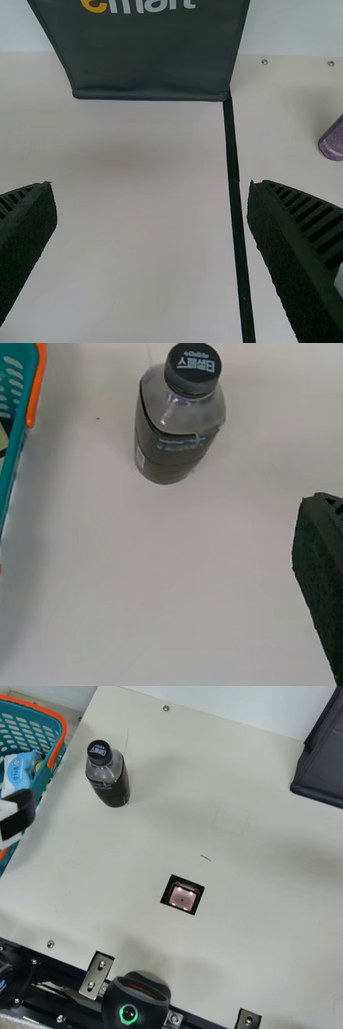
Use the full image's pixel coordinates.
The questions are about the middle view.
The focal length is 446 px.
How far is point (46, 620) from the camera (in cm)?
38.5
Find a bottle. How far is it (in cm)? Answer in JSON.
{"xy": [180, 417], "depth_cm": 33.4}
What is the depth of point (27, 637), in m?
0.377
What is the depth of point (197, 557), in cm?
42.5
